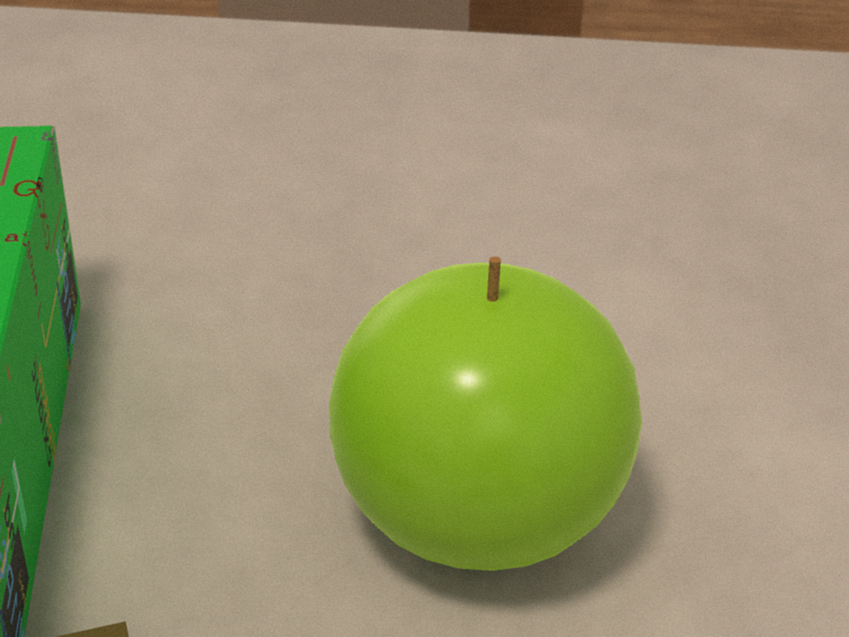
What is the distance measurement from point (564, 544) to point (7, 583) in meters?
0.120

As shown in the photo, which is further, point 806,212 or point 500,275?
point 806,212

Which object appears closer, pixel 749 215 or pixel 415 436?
pixel 415 436

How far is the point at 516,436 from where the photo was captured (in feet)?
0.932

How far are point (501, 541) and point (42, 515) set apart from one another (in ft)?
0.377

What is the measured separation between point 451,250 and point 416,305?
0.440 ft

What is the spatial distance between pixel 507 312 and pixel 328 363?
10.2 cm

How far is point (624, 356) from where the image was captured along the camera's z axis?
0.309 m

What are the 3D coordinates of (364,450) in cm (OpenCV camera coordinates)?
(-1.3, 2.9, 29.7)

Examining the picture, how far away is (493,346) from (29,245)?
117 millimetres

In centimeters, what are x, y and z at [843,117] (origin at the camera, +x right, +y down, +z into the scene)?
(15.6, -7.5, 51.4)

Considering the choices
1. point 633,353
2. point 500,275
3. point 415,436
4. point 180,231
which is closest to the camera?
point 415,436

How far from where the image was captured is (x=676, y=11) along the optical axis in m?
2.227

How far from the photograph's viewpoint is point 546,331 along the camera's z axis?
0.294 meters

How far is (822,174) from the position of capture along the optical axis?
479 millimetres

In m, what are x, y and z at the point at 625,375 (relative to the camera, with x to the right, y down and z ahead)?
(0.044, 0.013, 0.304)

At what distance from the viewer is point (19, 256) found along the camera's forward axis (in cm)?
31.9

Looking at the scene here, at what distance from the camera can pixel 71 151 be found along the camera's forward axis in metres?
0.478

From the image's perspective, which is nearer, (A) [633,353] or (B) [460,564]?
(B) [460,564]

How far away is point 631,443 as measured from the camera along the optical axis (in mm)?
303

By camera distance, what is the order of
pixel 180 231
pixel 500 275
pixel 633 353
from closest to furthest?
pixel 500 275
pixel 633 353
pixel 180 231

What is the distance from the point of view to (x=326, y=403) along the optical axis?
0.372 metres

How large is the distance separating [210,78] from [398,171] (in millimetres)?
98
